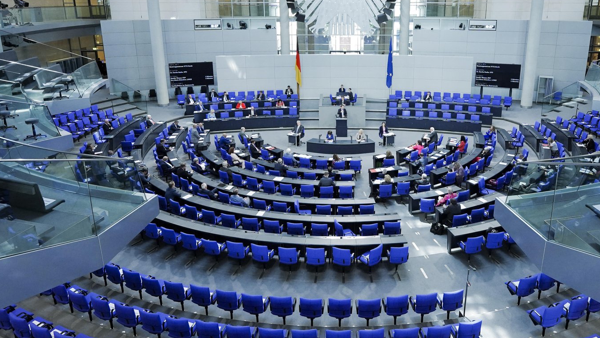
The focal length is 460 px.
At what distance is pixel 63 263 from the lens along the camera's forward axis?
6.92 meters

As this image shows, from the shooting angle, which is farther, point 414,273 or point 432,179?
point 432,179

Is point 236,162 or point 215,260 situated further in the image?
point 236,162

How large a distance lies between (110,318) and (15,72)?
1162cm

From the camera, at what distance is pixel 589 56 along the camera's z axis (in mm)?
29876

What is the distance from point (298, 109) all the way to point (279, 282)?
14271 millimetres

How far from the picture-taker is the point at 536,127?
19404 millimetres

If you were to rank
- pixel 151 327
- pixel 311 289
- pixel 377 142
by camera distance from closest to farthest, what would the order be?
pixel 151 327
pixel 311 289
pixel 377 142

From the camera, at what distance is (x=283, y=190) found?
561 inches

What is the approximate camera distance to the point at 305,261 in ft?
36.0

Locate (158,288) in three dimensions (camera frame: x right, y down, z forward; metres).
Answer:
(-2.72, 2.33, 9.39)

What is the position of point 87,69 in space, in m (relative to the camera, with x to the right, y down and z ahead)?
(-9.10, -4.31, 20.91)

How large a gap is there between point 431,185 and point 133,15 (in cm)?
2202

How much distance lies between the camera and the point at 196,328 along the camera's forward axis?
27.0 ft

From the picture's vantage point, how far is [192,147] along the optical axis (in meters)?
18.5

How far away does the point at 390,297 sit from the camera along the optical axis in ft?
27.8

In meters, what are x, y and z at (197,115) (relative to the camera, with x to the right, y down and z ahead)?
(-4.75, -2.53, 22.17)

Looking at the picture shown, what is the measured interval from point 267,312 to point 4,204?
5.03 meters

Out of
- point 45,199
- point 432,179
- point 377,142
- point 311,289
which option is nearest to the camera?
point 45,199

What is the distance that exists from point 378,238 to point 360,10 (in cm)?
515

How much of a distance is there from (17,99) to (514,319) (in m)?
15.5

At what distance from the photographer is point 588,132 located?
57.7 ft

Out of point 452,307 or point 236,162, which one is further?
point 236,162
